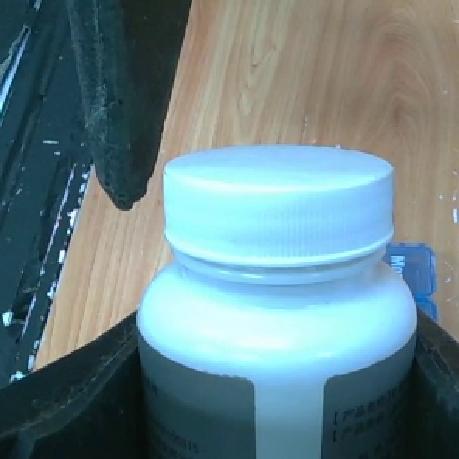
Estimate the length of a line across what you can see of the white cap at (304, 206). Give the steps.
True size ~ 3.6 cm
Edges: (165, 206), (391, 206)
Apparent size = 391 - 165 = 226 px
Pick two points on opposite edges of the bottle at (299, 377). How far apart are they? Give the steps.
True size ~ 4.4 cm
Edges: (143, 377), (407, 377)
Apparent size = 407 - 143 = 264 px
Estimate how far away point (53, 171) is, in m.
0.347
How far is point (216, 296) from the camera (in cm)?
9.3
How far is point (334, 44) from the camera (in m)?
0.378
